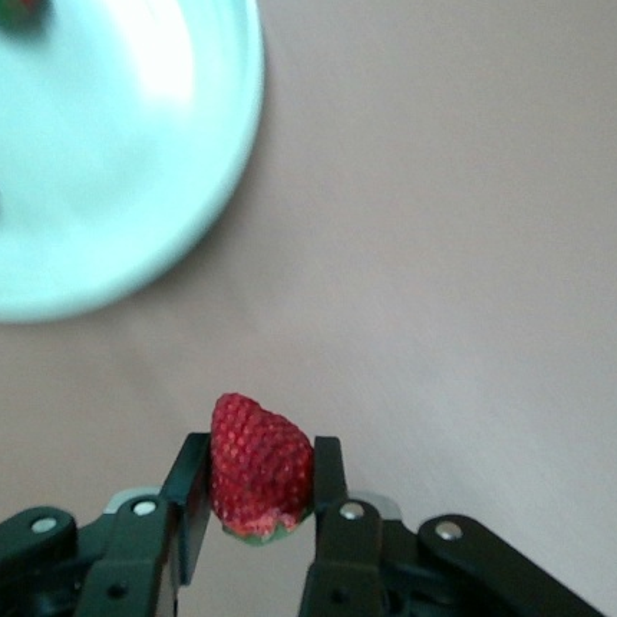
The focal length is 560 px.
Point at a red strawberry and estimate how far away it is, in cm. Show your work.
Location: (261, 455)
Opposite edges: (261, 408), (261, 543)
Size in the image = 543 - 408 = 135 px
Actual size ≈ 3.4 cm
Distance from the camera = focal length · actual size / size in the image = 560 · 3.4 / 135 = 14.1 cm
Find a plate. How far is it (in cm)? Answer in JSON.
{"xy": [109, 122], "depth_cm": 23.2}
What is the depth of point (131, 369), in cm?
24.9
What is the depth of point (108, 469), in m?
0.254
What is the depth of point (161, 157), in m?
0.232
